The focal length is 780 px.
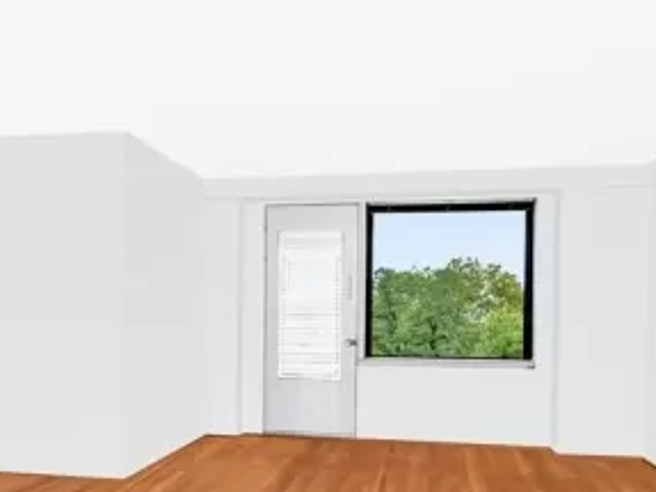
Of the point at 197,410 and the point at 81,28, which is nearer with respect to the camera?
the point at 81,28

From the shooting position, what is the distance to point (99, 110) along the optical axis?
525 centimetres

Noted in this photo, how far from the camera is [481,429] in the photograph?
798 cm

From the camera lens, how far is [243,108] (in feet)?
17.3

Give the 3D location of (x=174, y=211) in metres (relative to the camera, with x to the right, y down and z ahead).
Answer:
(-1.44, -0.30, 7.17)

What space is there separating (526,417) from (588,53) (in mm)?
4466

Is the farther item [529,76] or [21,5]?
[529,76]

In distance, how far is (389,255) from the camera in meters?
8.42

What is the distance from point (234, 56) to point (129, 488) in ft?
10.1

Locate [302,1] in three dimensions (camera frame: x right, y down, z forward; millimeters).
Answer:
(-133, -1071, 3617)

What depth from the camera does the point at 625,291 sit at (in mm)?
7519

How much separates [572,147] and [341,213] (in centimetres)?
246

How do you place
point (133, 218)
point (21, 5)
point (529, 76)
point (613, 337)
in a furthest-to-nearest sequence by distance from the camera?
point (613, 337) → point (133, 218) → point (529, 76) → point (21, 5)

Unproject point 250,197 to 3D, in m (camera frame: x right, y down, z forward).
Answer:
(-0.83, -0.47, 8.10)

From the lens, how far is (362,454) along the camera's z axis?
717cm

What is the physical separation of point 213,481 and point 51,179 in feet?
8.59

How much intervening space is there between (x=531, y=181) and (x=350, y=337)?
7.59 feet

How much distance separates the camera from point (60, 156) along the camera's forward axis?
5882mm

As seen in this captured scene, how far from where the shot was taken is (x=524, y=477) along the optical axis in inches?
248

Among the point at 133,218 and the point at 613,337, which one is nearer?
the point at 133,218

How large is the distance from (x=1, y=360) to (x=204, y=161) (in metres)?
2.49

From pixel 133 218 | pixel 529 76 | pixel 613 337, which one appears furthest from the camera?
pixel 613 337

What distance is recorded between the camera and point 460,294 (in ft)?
27.5
